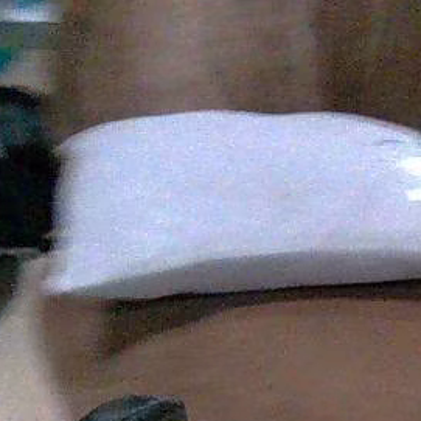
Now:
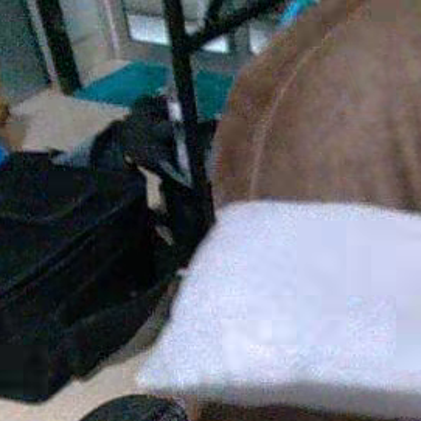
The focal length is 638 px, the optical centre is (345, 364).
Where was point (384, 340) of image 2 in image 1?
[266, 212]
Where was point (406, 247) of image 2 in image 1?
[261, 138]
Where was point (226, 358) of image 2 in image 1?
[133, 250]
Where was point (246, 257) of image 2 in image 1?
[122, 166]
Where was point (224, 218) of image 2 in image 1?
[84, 141]
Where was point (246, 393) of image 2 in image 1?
[156, 281]
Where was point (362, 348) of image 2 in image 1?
[250, 221]
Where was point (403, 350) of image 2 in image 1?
[283, 217]
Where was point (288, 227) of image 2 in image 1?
[151, 137]
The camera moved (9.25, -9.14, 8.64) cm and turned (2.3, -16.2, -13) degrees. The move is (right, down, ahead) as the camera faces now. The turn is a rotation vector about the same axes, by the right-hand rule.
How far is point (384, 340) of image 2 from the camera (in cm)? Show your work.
Match in image 1: (266, 212)
Lens distortion: small
Without the rotation = (266, 212) rotated by (-2.3, 16.2, 13) degrees = (480, 244)
Shift in x = 480 - 384 = 96 px
Pixels from centre = 480 - 345 = 135 px
Depth = (focal length * move right - pixels from centre * move ahead) / shift = (638 * 9.25 - 135 * 8.64) / 96 = (5901.5 - 1166.4) / 96 = 4735.1 / 96 = 49.3 cm
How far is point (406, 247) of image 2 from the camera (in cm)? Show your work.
Match in image 1: (261, 138)
Lens distortion: small
Without the rotation = (261, 138) rotated by (-2.3, 16.2, 13) degrees = (492, 171)
Shift in x = 492 - 406 = 86 px
Pixels from centre = 492 - 345 = 147 px
Depth = (focal length * move right - pixels from centre * move ahead) / shift = (638 * 9.25 - 147 * 8.64) / 86 = (5901.5 - 1270.08) / 86 = 4631.42 / 86 = 53.9 cm
